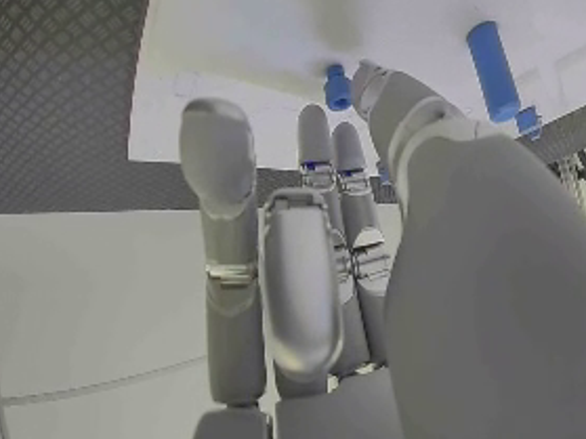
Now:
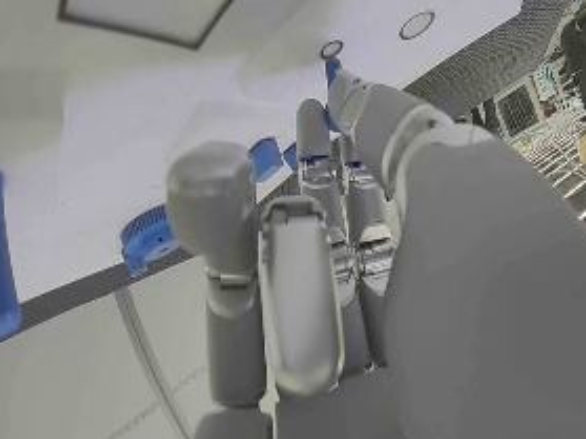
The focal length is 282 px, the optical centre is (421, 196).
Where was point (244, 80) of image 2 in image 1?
[565, 61]
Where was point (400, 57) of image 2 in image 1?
out of view
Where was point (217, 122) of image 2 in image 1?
[531, 80]
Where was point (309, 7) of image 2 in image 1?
out of view
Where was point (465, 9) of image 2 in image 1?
out of view
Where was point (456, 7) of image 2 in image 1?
out of view
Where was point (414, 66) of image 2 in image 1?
out of view
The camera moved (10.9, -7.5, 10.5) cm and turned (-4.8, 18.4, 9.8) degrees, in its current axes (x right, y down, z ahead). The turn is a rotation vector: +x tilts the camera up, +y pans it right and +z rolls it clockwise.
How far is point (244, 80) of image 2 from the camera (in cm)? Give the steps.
Same point in image 1: (565, 61)
Lens distortion: too large to triangulate
Depth by eye ~ 10.8 cm
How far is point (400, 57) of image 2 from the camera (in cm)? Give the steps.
Same point in image 1: out of view, so can't triangulate
Depth by eye ~ 17.8 cm
